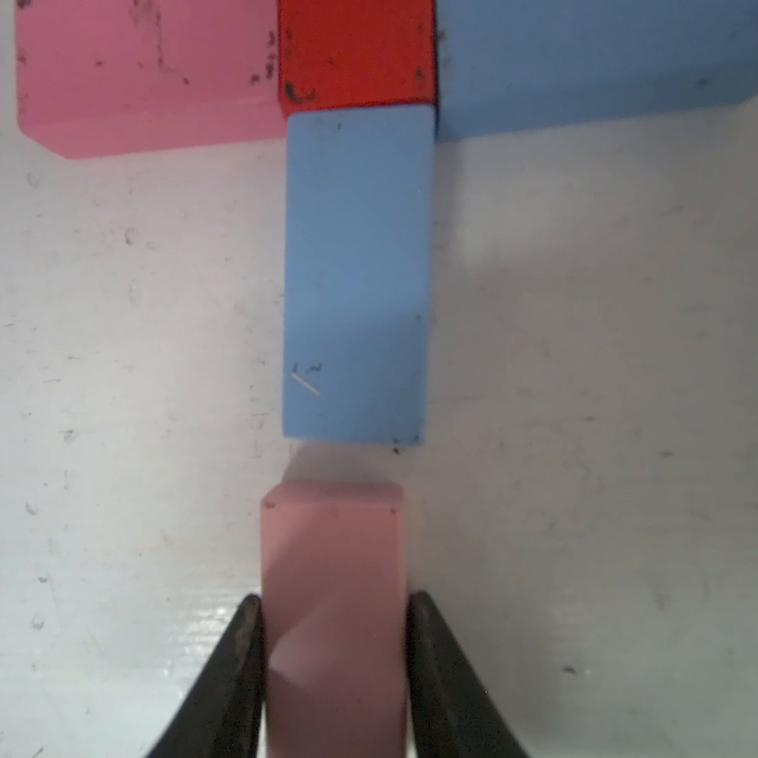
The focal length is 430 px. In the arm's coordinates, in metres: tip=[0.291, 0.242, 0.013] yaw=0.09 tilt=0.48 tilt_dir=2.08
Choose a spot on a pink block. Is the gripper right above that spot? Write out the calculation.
Pink block: at (333, 559)
Where the gripper would land: (339, 617)
Gap right in the picture ≈ 0.001 m
Gap up in the picture ≈ 0.017 m
Picture right, in the arm's axes = (cos(yaw), sin(yaw)) = (cos(0.09), sin(0.09)) = (0.996, 0.090)
Picture up, in the arm's axes = (-sin(yaw), cos(yaw)) = (-0.090, 0.996)
Move = gap right × picture right + gap up × picture up = 0.001 × (0.996, 0.090) + 0.017 × (-0.090, 0.996) = (-0.001, 0.017) m
New position = tip + move = (0.291, 0.242) + (-0.001, 0.017) = (0.290, 0.259) m
Length of the move = √((-0.001)² + 0.017²) = 0.017 m
Lined up (within 0.02 m)? 0.017 < 0.02, so yes
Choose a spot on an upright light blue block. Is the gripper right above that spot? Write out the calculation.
Upright light blue block: at (357, 275)
Where the gripper would land: (339, 617)
Gap right in the picture ≈ 0.005 m
Gap up in the picture ≈ 0.069 m
Picture right, in the arm's axes = (cos(yaw), sin(yaw)) = (cos(0.09), sin(0.09)) = (0.996, 0.090)
Picture up, in the arm's axes = (-sin(yaw), cos(yaw)) = (-0.090, 0.996)
Move = gap right × picture right + gap up × picture up = 0.005 × (0.996, 0.090) + 0.069 × (-0.090, 0.996) = (-0.001, 0.069) m
New position = tip + move = (0.291, 0.242) + (-0.001, 0.069) = (0.290, 0.311) m
Length of the move = √((-0.001)² + 0.069²) = 0.069 m
Lined up (within 0.02 m)? 0.069 ≥ 0.02, so no
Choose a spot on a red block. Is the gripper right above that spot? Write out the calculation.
Red block: at (357, 54)
Where the gripper would land: (339, 617)
Gap right in the picture ≈ 0.005 m
Gap up in the picture ≈ 0.108 m
Picture right, in the arm's axes = (cos(yaw), sin(yaw)) = (cos(0.09), sin(0.09)) = (0.996, 0.090)
Picture up, in the arm's axes = (-sin(yaw), cos(yaw)) = (-0.090, 0.996)
Move = gap right × picture right + gap up × picture up = 0.005 × (0.996, 0.090) + 0.108 × (-0.090, 0.996) = (-0.005, 0.108) m
New position = tip + move = (0.291, 0.242) + (-0.005, 0.108) = (0.286, 0.350) m
Length of the move = √((-0.005)² + 0.108²) = 0.108 m
Lined up (within 0.02 m)? 0.108 ≥ 0.02, so no
